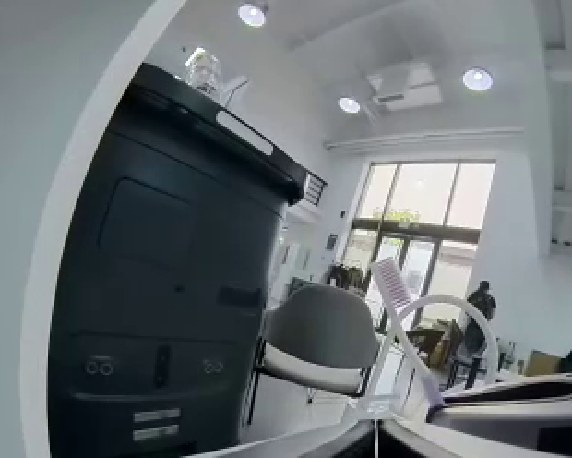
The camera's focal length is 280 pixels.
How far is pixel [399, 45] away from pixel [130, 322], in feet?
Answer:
About 17.7 ft
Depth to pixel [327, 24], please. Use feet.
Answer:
About 14.9 ft
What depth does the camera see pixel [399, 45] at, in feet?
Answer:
About 13.8 ft
